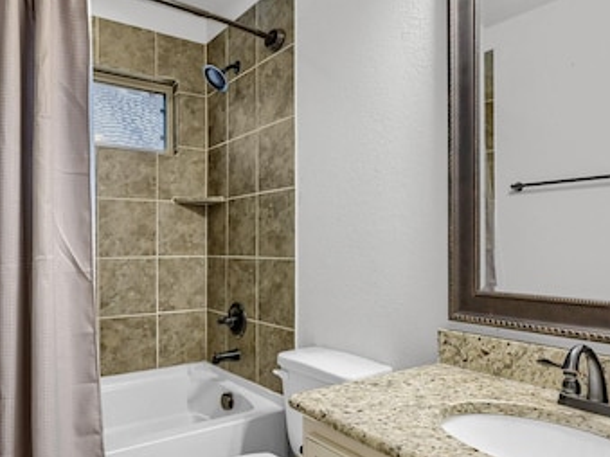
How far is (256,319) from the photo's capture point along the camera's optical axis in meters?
2.18

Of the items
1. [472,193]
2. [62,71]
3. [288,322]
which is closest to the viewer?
[472,193]

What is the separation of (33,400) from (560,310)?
1509mm

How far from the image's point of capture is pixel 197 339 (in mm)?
2540

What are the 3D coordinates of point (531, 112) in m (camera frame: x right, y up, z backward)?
(0.56, 0.29, -1.22)

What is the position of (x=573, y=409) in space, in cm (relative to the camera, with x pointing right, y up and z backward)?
(54, -37, -95)

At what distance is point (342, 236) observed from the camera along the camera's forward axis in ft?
5.67

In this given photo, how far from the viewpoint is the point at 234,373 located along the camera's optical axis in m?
2.31

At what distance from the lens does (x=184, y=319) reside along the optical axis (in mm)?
2501

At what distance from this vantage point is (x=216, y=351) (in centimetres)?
247

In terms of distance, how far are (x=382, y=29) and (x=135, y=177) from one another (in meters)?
1.44

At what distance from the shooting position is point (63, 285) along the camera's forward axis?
4.79 feet

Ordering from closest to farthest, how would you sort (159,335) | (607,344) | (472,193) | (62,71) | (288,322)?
(607,344) < (472,193) < (62,71) < (288,322) < (159,335)

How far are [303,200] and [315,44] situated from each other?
0.62 meters

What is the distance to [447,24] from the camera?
138 centimetres

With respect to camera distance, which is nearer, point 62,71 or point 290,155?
point 62,71

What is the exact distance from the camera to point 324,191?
1818 mm

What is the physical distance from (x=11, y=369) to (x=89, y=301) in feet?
1.00

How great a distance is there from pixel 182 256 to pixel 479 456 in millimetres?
2026

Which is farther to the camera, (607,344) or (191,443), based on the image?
(191,443)

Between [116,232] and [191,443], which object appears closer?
[191,443]

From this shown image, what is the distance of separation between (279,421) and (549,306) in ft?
4.02

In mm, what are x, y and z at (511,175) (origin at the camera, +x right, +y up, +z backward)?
(527, 133, -1241)
